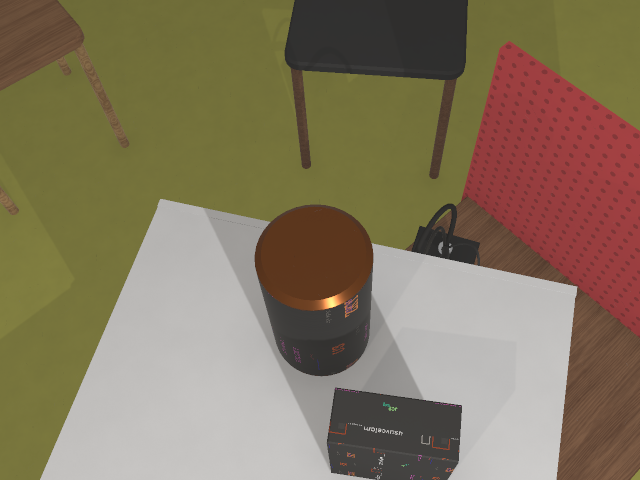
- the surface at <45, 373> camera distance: 6.0 feet
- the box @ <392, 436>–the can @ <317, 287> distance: 0.3 feet
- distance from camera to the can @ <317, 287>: 1.2 feet
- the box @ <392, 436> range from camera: 1.2 feet
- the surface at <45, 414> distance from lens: 5.9 feet
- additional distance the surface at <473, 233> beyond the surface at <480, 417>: 2.6 feet
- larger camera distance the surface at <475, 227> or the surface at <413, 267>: The surface at <475, 227>
